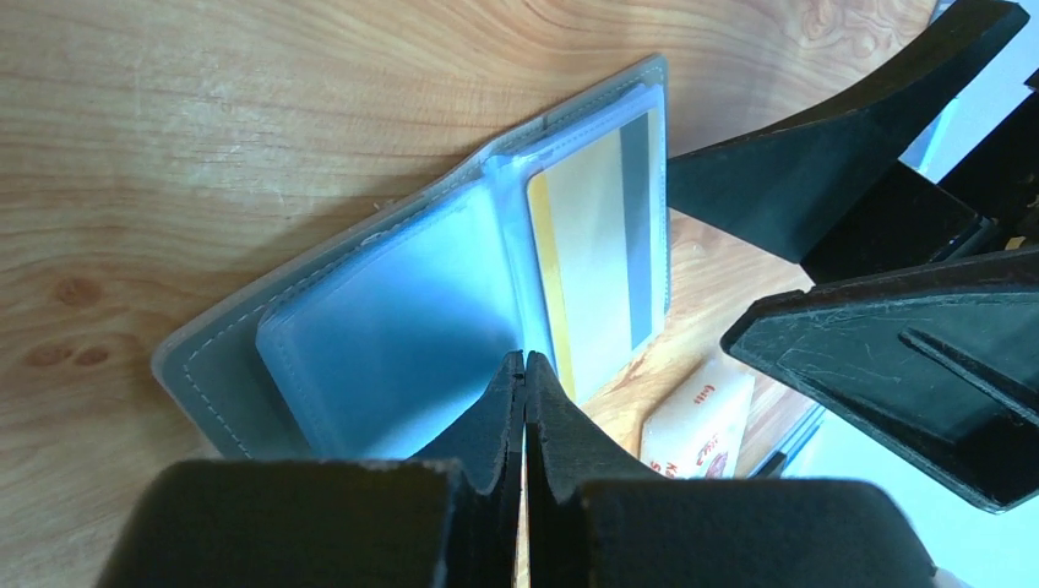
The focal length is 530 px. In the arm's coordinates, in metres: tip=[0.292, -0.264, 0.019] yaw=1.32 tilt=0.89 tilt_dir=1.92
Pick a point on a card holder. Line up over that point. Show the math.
Card holder: at (293, 373)
Going straight down, the gripper lands at: (492, 344)
Gap right in the picture: about -0.062 m
Gap up in the picture: about 0.025 m (measured in the arm's xy plane; from this camera angle, the point appears below the landing spot)
Picture right, in the arm's axes = (cos(yaw), sin(yaw)) = (cos(1.32), sin(1.32)) = (0.248, 0.969)
Picture up, in the arm's axes = (-sin(yaw), cos(yaw)) = (-0.969, 0.248)
Move = gap right * picture right + gap up * picture up = -0.062 * (0.248, 0.969) + 0.025 * (-0.969, 0.248) = (-0.040, -0.054) m
Target = tip + move = (0.292, -0.264) + (-0.040, -0.054) = (0.252, -0.318) m
Length of the move = sqrt((-0.040)^2 + (-0.054)^2) = 0.067 m
Lined up already (within 0.02 m)? 0.067 >= 0.02, so no
